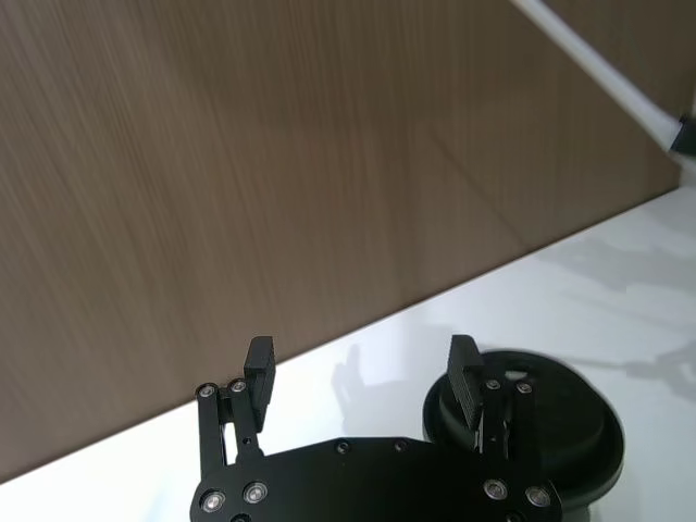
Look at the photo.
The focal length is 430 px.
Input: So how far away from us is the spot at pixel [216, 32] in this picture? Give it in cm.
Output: About 29.7cm
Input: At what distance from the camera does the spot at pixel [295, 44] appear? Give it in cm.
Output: About 32.3cm
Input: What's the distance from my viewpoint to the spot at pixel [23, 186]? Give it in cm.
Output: About 27.6cm
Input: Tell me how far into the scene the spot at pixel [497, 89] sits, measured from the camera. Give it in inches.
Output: About 16.5in
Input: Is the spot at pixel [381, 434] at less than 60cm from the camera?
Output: Yep
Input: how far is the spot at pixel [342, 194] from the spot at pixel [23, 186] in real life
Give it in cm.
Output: About 23.2cm
